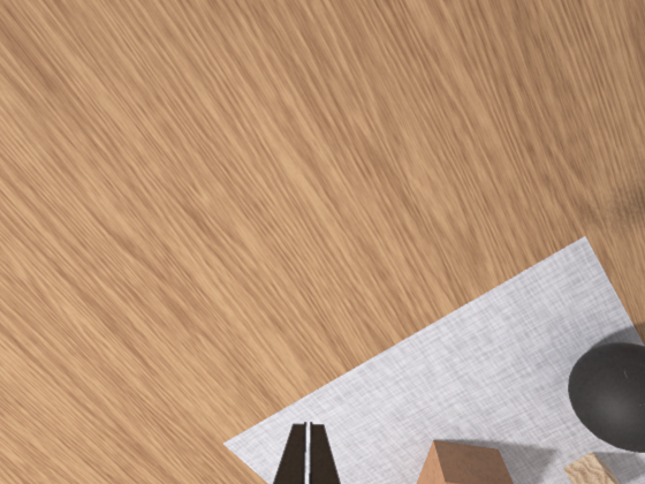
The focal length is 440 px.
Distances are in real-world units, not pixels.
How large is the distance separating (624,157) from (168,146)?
224 mm

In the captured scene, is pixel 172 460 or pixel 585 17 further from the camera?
pixel 172 460

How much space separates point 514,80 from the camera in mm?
203

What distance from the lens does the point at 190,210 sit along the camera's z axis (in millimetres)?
228

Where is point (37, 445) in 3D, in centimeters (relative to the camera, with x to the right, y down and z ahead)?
(-19.7, 14.0, 29.5)

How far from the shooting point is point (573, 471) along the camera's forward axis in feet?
0.97

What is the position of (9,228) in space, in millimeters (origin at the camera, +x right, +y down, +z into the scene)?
(-168, -7, 232)

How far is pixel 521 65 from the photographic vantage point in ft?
0.66

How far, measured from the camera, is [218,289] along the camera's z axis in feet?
0.81

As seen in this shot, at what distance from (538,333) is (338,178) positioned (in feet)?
0.50

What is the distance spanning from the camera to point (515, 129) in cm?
21.2

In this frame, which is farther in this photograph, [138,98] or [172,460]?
[172,460]

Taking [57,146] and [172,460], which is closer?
[57,146]

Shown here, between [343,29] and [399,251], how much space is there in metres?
0.11

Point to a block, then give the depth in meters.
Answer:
(596, 483), 0.279 meters

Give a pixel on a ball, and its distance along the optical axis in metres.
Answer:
[629,396], 0.216 metres

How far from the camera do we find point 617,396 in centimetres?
21.9

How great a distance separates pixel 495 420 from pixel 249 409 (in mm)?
161

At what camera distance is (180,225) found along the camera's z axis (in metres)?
0.23
